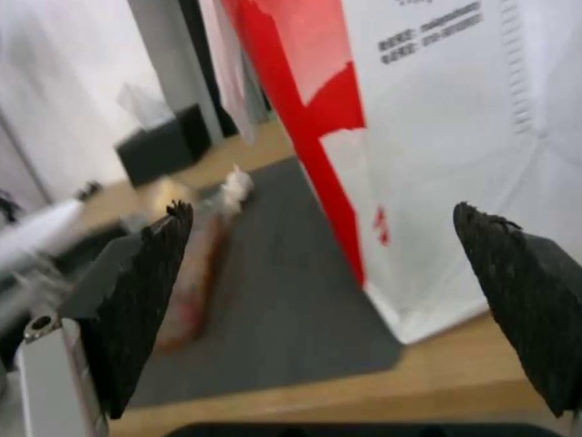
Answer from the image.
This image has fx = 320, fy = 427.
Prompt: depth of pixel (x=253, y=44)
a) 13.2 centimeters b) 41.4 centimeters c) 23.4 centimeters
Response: c

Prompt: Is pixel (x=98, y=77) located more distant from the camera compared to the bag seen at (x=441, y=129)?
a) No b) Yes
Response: b

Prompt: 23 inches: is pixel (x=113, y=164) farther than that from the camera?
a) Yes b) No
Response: a

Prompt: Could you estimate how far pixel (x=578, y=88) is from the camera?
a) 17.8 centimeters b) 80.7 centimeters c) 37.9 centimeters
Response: a

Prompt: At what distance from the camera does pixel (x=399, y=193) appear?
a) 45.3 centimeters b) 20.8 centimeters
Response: b

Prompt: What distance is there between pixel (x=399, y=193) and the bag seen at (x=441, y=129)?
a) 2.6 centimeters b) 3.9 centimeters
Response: b

